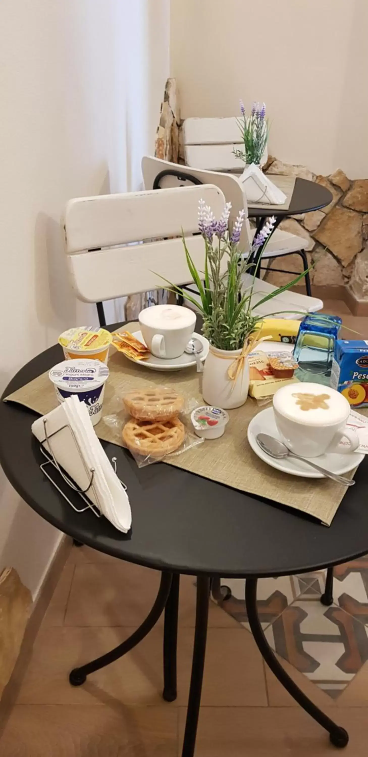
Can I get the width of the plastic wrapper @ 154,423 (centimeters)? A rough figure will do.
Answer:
11 centimeters
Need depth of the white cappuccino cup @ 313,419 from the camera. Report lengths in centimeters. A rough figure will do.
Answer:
88 centimeters
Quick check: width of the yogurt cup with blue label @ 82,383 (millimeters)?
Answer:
76 millimeters
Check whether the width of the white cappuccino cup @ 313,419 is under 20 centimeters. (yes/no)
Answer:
yes
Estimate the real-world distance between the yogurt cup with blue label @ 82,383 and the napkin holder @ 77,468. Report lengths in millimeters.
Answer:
128 millimeters
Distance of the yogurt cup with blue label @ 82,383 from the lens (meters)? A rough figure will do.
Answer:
0.95 meters
